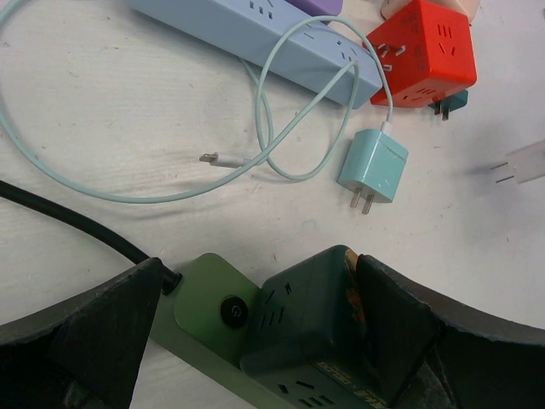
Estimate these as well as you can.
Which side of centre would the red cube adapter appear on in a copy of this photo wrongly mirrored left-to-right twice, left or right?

right

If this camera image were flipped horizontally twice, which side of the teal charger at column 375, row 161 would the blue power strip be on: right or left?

left

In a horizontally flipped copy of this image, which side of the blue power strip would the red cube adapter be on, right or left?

left

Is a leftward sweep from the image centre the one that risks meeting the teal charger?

no

